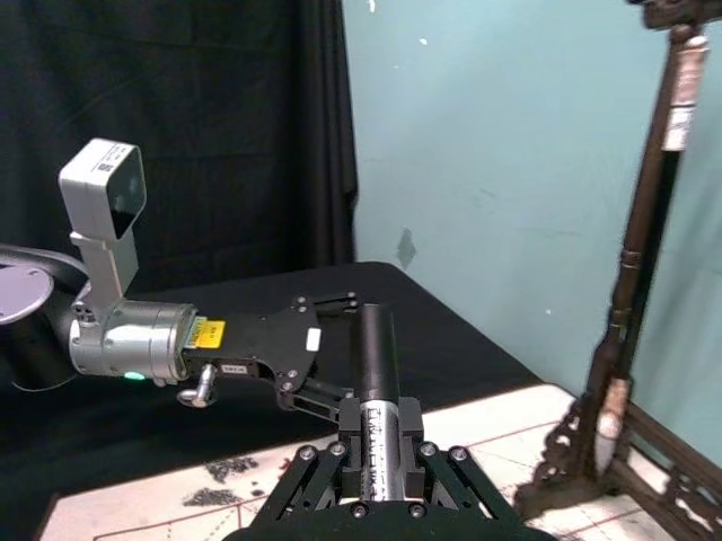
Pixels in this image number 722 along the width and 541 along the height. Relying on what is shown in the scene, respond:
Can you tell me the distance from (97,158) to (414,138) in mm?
540

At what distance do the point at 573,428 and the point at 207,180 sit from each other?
74.4 cm

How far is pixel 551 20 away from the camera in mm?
423

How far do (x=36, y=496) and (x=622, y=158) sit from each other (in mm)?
561

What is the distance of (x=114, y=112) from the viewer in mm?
733

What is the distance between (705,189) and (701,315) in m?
0.094

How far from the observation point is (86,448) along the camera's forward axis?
0.405 meters

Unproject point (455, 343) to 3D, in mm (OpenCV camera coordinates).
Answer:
(124, 93, 567)

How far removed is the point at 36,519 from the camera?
338mm

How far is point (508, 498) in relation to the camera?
34.8cm

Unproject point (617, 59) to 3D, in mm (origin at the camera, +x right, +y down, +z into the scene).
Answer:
(217, -177, 368)

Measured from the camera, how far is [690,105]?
0.208m

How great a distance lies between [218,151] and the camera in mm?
836

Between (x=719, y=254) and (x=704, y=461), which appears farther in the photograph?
(x=719, y=254)

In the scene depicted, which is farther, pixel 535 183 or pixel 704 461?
pixel 535 183

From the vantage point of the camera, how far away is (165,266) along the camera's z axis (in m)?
0.851

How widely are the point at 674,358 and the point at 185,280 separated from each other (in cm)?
79.5

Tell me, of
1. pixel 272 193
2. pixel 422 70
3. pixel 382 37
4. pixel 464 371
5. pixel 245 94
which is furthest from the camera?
pixel 272 193

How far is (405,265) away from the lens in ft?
2.581

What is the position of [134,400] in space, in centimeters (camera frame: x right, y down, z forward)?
(-23.7, 13.8, 46.8)

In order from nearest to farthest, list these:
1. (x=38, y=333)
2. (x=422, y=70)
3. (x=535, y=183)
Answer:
(x=38, y=333)
(x=535, y=183)
(x=422, y=70)

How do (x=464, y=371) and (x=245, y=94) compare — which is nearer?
(x=464, y=371)

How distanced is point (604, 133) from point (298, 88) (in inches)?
24.83
